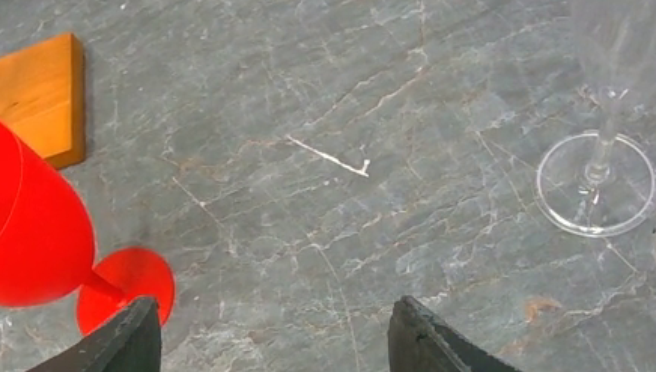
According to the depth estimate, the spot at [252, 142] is 18.4 in from the camera.
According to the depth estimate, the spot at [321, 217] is 16.8 in from the camera.
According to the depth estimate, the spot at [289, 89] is 18.9 in from the camera.
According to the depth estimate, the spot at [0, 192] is 13.5 in from the camera.
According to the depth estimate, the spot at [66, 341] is 16.9 in from the camera.
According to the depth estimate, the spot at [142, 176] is 18.8 in from the camera.
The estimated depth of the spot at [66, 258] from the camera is 12.5 in.
